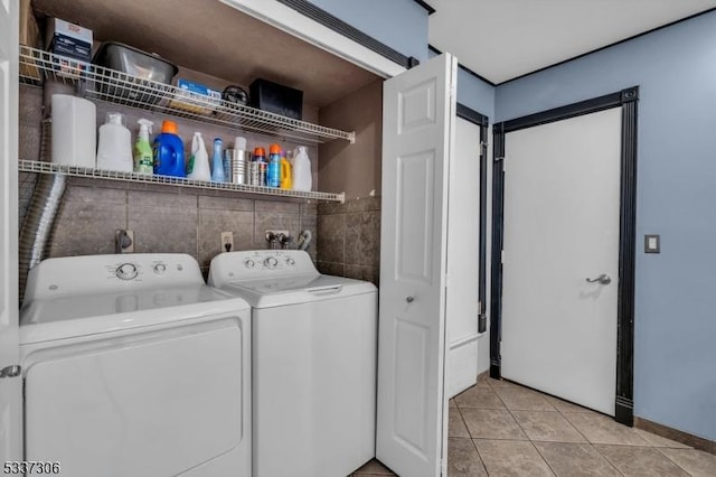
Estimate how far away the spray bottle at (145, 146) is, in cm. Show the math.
Opposite edges: (144, 118), (144, 174)
Physical size ≈ 24.7 cm
Apparent size = 174 − 118 = 56 px
Focal length ≈ 330 px
Distance from the camera = focal length × physical size ÷ apparent size = 330 × 24.7 ÷ 56 = 145.6 cm
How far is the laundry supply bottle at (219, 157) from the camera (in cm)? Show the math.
Opposite edges: (217, 137), (218, 182)
Physical size ≈ 23.6 cm
Apparent size = √((218 − 217)² + (182 − 137)²) = 45 px
Distance from the camera = focal length × physical size ÷ apparent size = 330 × 23.6 ÷ 45 = 173.1 cm
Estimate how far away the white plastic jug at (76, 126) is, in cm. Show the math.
Opposite edges: (73, 95), (73, 167)
Physical size ≈ 27.6 cm
Apparent size = 167 − 95 = 72 px
Distance from the camera = focal length × physical size ÷ apparent size = 330 × 27.6 ÷ 72 = 126.5 cm
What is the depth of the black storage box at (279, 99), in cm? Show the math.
Opposite edges: (249, 91), (303, 106)
Physical size ≈ 30.7 cm
Apparent size = √((303 − 249)² + (106 − 91)²) = 56 px
Distance from the camera = focal length × physical size ÷ apparent size = 330 × 30.7 ÷ 56 = 180.9 cm
